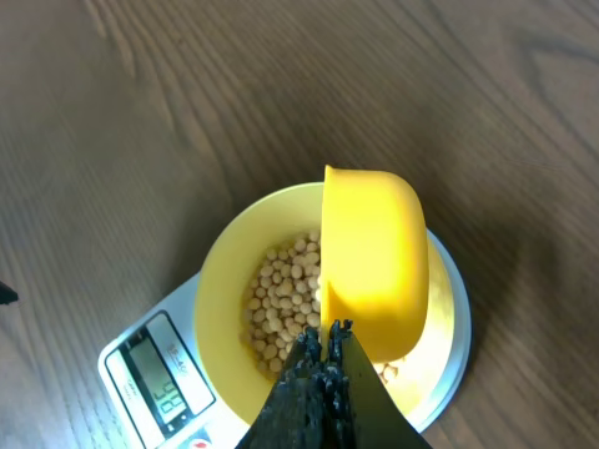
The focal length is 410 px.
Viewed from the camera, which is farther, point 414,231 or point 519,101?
point 519,101

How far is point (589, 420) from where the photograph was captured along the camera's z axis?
21.8 cm

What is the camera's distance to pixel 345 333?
0.089 metres

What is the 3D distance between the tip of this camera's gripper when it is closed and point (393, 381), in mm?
123

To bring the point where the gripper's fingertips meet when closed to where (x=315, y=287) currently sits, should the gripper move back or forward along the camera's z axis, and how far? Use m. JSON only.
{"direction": "forward", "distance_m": 0.125}

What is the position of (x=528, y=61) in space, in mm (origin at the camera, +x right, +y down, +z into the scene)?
(169, -120, 290)

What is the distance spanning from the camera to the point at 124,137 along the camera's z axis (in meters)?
0.342

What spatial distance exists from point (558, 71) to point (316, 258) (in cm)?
22.7

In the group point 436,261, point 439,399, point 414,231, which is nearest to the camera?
point 414,231

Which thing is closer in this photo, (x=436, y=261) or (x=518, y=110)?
(x=436, y=261)

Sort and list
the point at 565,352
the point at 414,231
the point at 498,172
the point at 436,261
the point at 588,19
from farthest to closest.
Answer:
the point at 588,19
the point at 498,172
the point at 565,352
the point at 436,261
the point at 414,231

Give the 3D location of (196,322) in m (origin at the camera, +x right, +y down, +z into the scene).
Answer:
(-0.049, 0.046, 0.194)

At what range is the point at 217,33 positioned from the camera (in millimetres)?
356

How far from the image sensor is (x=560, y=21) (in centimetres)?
29.5

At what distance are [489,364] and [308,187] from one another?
0.501 ft

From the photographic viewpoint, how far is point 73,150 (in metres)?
0.348

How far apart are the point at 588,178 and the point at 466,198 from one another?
0.079m

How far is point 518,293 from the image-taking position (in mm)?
245

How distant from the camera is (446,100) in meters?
0.294

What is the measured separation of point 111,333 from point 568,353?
0.297 m

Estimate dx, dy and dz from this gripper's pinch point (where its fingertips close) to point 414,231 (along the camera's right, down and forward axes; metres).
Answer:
(0.031, -0.032, 0.023)

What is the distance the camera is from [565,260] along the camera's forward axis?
0.245m

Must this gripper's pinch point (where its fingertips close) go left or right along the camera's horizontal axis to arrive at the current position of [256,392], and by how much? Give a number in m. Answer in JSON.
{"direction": "left", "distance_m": 0.024}

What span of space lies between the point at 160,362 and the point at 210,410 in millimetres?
46

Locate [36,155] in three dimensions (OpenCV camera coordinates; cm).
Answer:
(-22.7, -6.0, 35.5)

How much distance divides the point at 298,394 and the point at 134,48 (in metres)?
0.387

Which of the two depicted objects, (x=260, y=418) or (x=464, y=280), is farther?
(x=464, y=280)
